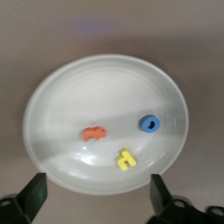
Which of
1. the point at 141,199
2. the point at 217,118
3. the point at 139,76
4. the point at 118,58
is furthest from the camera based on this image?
the point at 141,199

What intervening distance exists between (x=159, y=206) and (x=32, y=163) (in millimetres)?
202

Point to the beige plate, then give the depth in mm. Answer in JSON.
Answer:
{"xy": [55, 98], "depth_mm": 212}

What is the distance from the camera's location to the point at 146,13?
18.7cm

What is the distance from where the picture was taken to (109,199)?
307mm

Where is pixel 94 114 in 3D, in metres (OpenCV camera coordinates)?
(-0.022, 0.003, 0.229)

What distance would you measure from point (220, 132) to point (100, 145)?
17.8 centimetres

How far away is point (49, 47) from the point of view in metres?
0.193

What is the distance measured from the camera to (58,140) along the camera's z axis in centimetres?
24.1

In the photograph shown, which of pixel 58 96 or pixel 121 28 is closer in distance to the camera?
pixel 121 28

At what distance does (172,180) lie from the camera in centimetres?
30.0

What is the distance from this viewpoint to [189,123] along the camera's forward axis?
0.830 feet

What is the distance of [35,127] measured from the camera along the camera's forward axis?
0.218 metres

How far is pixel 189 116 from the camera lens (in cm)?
24.7

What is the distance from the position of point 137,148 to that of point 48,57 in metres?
0.166

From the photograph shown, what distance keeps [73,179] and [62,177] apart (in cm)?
1.6

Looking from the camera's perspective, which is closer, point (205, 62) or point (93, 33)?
point (93, 33)

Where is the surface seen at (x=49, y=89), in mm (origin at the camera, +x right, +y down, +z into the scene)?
(-69, -25, 198)
